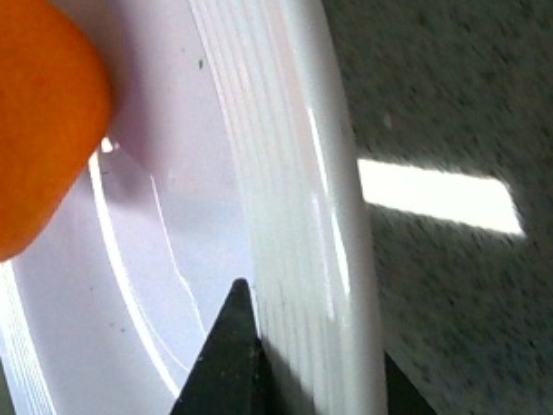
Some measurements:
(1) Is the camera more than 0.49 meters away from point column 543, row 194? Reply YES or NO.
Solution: NO
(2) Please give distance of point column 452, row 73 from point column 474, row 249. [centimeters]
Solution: 5.5 centimeters
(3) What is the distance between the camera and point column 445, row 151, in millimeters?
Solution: 236 millimeters
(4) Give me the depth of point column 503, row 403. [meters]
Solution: 0.234 meters
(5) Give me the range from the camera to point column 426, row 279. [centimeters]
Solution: 25.2 centimeters
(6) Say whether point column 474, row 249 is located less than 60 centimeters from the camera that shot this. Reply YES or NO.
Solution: YES
